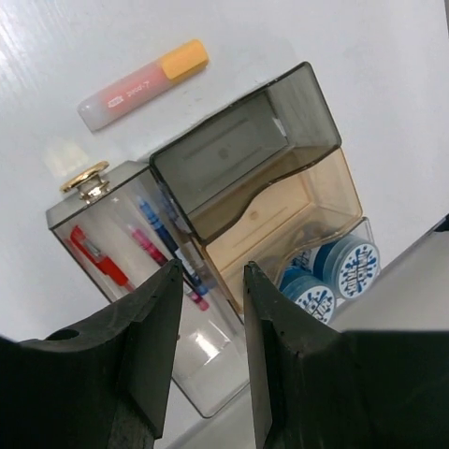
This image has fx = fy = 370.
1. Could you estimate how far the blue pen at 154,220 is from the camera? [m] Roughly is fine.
around 0.32m
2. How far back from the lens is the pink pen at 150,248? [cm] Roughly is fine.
around 33cm
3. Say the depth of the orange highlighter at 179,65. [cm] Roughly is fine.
around 30cm
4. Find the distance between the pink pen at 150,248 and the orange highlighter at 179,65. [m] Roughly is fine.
around 0.16m
